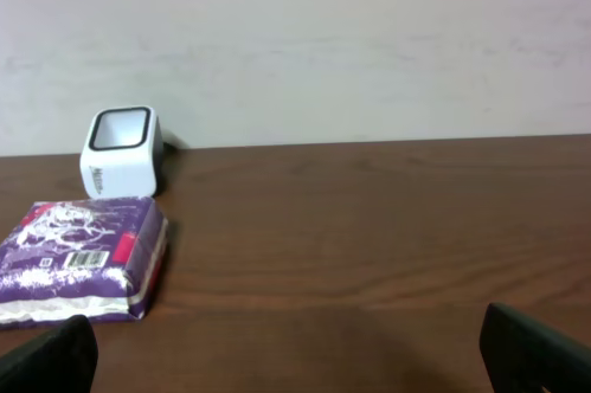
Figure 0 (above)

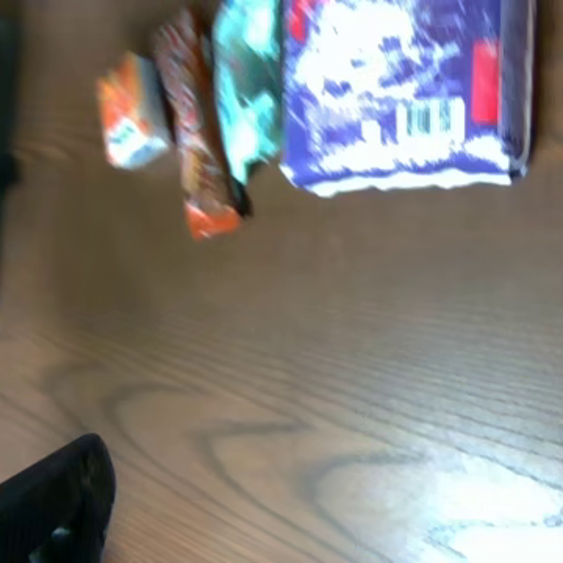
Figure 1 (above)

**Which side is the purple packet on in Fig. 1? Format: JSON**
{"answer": "right"}

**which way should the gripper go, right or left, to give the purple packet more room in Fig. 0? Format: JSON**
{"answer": "right"}

